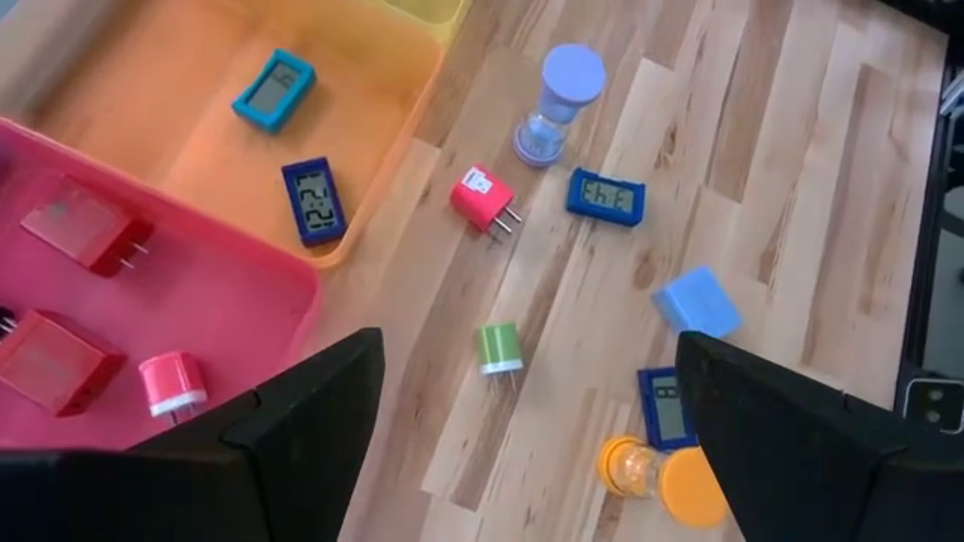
Suppose a light puff of air blows the blue rectangle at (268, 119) slightly toward the camera's left. Do the blue rectangle and the light blue charger block at (698, 309) end up closer together or further apart?
=> further apart
Shifting the gripper to the camera's left: is that moving closer to the blue rectangle?
=> yes
If you rotated this photo by 180 degrees, would the light blue charger block at (698, 309) be the higher of the two, compared with the blue rectangle?
=> yes
For the slowest grab of the light blue charger block at (698, 309), should the gripper parked at the right or left edge of the picture be used?
=> left
Picture a shutter sliding up over the image from the bottom. Which gets covered first: the light blue charger block at (698, 309) or the blue rectangle?
=> the light blue charger block
